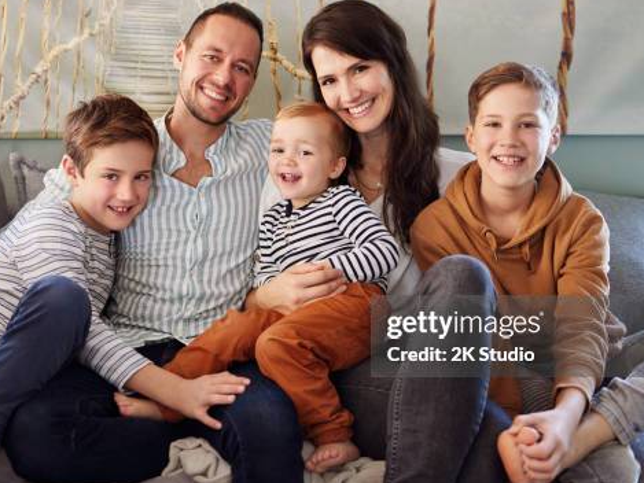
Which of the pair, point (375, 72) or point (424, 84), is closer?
point (375, 72)

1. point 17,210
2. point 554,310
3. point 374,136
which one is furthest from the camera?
point 17,210

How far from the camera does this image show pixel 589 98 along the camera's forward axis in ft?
7.25

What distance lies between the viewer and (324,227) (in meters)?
1.57

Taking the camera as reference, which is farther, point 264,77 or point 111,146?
point 264,77

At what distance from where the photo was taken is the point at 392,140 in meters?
1.70

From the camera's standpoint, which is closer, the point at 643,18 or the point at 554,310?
the point at 554,310

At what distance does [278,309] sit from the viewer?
1517mm

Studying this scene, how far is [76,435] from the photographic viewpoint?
1278mm

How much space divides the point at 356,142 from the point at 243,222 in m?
0.31

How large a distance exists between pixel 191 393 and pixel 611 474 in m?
0.72

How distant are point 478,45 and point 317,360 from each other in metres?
1.20

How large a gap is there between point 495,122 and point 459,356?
520mm

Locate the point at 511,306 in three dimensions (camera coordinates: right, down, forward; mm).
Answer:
(363, 125, 1473)

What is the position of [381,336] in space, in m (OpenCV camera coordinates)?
(0.11, 0.18, 1.42)

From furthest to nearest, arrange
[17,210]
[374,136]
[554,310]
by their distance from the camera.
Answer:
[17,210], [374,136], [554,310]

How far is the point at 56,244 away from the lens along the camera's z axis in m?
1.48

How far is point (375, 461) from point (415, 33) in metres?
1.29

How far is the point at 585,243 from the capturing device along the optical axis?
1.48 metres

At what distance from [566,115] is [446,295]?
3.78 ft

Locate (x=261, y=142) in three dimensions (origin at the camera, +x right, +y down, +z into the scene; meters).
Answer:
(-0.14, -0.23, 1.75)

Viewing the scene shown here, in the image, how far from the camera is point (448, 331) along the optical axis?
49.8 inches

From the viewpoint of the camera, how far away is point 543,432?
1223 millimetres
